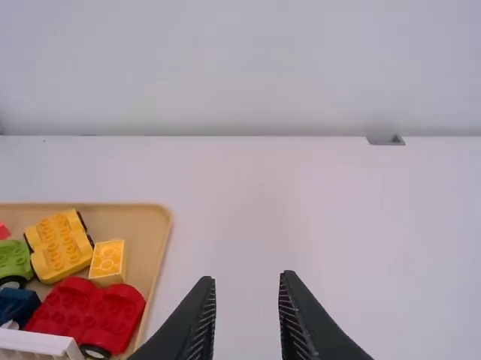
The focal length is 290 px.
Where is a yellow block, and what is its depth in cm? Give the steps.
Pixel: (108, 259)
Edge pixels: (91, 262), (125, 262)
Apparent size = 125 − 91 = 34 px
Real size ≈ 3.5 cm
Depth = focal length × real size / apparent size = 290 × 3.5 / 34 = 29.9 cm
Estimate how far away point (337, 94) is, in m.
0.534
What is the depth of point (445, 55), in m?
0.487
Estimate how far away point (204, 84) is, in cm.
52.8
